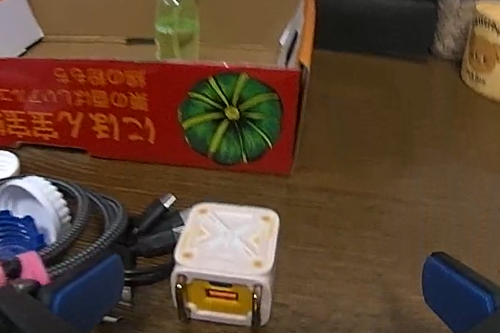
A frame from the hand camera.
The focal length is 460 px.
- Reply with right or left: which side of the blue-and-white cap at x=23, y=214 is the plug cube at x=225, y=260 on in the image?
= right
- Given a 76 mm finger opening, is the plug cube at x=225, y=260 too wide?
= no
